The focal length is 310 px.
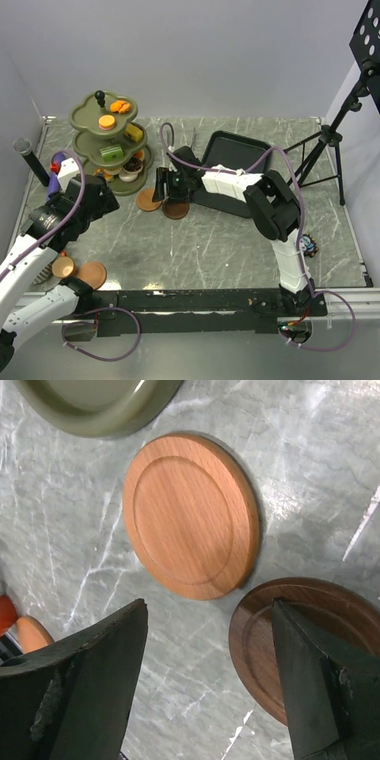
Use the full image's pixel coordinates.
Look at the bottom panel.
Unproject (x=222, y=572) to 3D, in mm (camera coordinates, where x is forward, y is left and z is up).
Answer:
(161, -17, -1)

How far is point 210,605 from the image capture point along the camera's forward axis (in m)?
0.186

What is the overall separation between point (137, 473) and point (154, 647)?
0.422 feet

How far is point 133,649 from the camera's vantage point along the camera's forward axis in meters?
0.130

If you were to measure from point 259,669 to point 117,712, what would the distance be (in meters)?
0.084

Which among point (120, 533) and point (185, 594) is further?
point (120, 533)

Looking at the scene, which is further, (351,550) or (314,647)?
(351,550)

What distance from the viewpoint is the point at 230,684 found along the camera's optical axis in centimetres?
20.0

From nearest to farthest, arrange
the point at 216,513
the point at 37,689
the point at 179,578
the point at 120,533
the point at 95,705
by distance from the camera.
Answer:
the point at 37,689 → the point at 95,705 → the point at 216,513 → the point at 179,578 → the point at 120,533

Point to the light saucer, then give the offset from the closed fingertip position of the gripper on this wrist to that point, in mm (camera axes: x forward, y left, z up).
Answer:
(192, 515), offset (13, 8, 46)

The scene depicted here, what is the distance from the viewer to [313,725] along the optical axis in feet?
0.267

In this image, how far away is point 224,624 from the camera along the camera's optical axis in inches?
7.23

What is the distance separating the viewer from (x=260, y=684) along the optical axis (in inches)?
6.70

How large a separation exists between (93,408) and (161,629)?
14.5cm

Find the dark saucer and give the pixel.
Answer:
[254, 645]

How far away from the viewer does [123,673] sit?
0.386 feet

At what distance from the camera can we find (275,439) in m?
0.126

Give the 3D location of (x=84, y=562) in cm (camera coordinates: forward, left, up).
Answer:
(25.9, 8.4, 0.6)

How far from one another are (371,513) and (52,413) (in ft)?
0.608
